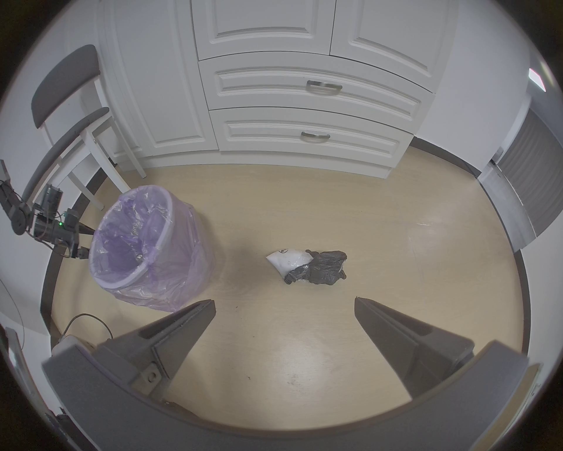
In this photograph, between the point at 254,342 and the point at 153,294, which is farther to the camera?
the point at 254,342

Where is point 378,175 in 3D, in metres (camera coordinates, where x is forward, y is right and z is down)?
(0.641, 0.474, -0.244)

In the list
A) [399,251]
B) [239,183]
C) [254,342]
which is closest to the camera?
[254,342]

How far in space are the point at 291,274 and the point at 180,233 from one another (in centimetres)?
26.2

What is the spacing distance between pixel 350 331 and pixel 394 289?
197 millimetres

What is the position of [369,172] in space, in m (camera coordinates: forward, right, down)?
(0.634, 0.418, -0.252)

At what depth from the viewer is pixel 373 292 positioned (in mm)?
389

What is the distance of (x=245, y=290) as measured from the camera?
39.3 cm

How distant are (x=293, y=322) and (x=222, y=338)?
0.628 feet

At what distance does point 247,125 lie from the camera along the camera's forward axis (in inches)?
19.67

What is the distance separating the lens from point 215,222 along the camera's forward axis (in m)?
0.505

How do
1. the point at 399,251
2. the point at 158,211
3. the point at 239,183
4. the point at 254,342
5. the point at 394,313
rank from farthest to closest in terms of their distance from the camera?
the point at 239,183
the point at 399,251
the point at 254,342
the point at 158,211
the point at 394,313

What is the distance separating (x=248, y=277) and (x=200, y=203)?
351 millimetres

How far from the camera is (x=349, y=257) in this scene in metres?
0.447

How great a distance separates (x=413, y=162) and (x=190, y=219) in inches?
49.95

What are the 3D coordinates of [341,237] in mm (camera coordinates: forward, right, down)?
(484, 200, 37)

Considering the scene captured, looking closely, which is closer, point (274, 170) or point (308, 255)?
point (308, 255)

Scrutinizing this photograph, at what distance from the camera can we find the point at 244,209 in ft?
1.752

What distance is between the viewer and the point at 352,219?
0.522m

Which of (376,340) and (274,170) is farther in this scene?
(274,170)

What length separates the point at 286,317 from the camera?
359 mm

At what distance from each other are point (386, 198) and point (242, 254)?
634mm

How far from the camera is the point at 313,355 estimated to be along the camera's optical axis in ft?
1.009
